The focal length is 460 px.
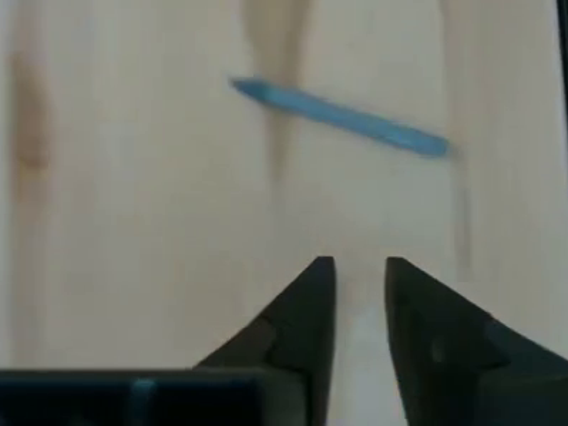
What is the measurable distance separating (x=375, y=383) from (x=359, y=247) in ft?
0.181

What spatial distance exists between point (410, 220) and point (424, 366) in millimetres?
116

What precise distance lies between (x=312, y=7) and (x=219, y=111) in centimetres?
5.7

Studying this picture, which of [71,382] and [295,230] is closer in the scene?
[71,382]

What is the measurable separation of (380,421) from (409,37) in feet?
0.514

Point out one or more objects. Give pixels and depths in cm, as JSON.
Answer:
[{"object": "grey stick", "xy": [336, 117], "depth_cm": 18.5}]

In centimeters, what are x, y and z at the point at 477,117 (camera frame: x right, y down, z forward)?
(8.1, -4.0, 18.4)

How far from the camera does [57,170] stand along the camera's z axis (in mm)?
189

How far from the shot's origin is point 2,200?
18.9 centimetres

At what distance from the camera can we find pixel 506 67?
184 mm

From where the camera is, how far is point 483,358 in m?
0.060

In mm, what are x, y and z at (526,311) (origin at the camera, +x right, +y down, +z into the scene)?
(100, 41, 183)

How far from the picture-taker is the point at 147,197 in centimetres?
18.8

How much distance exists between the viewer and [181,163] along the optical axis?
0.616 feet

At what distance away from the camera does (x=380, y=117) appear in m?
0.184

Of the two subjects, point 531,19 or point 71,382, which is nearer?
point 71,382

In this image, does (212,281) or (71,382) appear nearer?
(71,382)

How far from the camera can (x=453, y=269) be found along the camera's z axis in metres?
0.184
